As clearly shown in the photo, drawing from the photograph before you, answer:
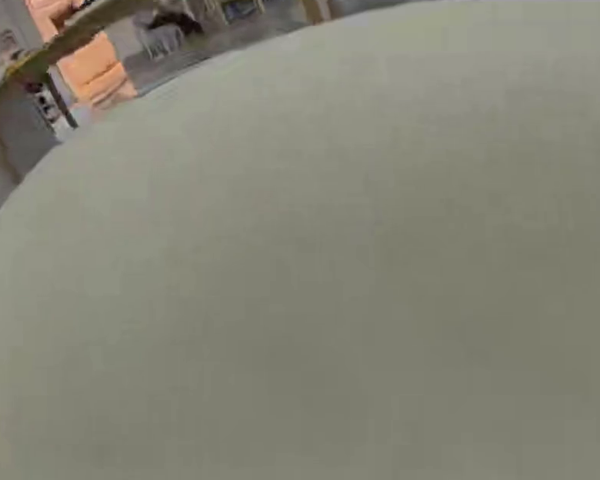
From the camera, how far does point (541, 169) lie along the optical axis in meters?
0.217

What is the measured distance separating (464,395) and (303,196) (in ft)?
0.635

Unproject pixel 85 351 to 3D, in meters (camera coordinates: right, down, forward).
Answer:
(-0.158, 0.069, 0.292)

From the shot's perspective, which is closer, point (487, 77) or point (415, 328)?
point (415, 328)

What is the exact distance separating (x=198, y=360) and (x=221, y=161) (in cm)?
25.7

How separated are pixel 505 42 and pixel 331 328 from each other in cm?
39.8

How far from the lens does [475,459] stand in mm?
115

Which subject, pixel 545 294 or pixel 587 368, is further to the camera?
pixel 545 294

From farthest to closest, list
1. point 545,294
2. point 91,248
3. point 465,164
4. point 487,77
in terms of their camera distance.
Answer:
point 91,248 → point 487,77 → point 465,164 → point 545,294

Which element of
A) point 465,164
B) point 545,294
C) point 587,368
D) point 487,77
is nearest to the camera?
point 587,368

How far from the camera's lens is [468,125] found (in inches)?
11.45

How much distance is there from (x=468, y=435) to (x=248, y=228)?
21.2 centimetres

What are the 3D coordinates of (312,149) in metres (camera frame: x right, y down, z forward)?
(0.008, -0.074, 0.359)

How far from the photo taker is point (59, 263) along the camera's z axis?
475mm

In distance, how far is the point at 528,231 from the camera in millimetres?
183

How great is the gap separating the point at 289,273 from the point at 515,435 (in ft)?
0.490

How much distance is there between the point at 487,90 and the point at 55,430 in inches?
15.74

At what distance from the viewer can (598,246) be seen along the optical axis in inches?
6.21

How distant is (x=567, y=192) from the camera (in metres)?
0.193

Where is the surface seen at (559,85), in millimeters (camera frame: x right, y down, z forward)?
(193, -135, 297)

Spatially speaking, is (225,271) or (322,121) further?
(322,121)

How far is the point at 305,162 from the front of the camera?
0.346 metres

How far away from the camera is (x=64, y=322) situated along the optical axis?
0.350 metres
